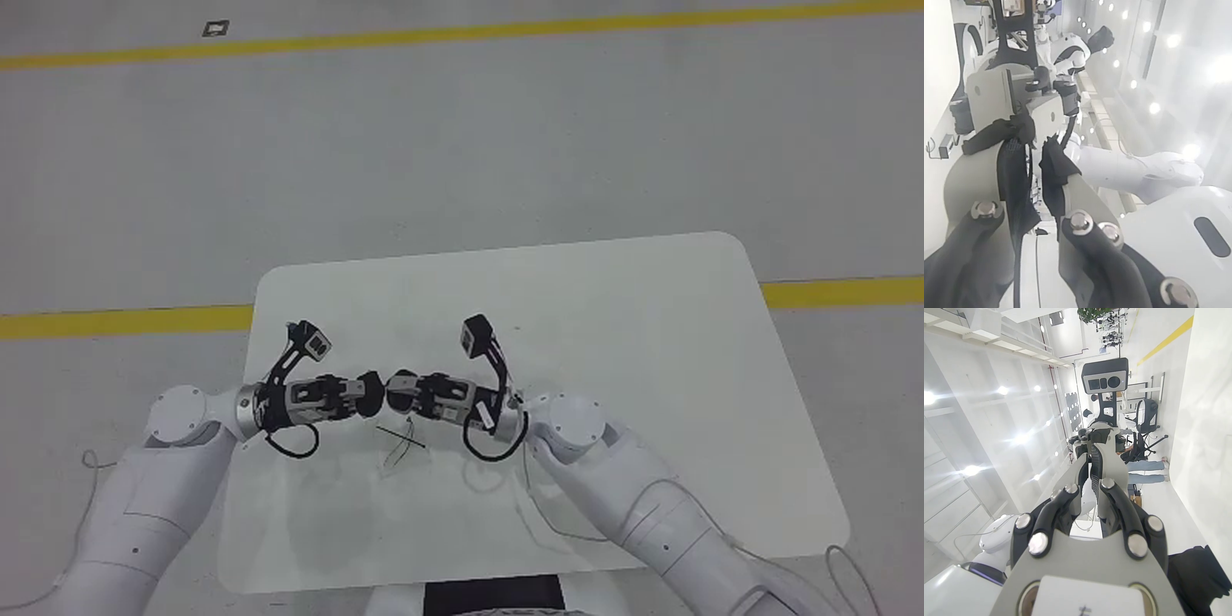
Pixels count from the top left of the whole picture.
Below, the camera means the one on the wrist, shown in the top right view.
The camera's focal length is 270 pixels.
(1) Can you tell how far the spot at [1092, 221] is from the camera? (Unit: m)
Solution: 0.092 m
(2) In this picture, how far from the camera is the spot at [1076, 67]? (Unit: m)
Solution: 2.443 m
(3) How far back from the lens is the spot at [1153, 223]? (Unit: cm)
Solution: 48.2 cm
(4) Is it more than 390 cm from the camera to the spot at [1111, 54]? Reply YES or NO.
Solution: YES
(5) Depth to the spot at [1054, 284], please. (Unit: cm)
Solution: 40.0 cm
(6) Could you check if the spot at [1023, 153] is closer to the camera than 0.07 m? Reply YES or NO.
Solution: NO
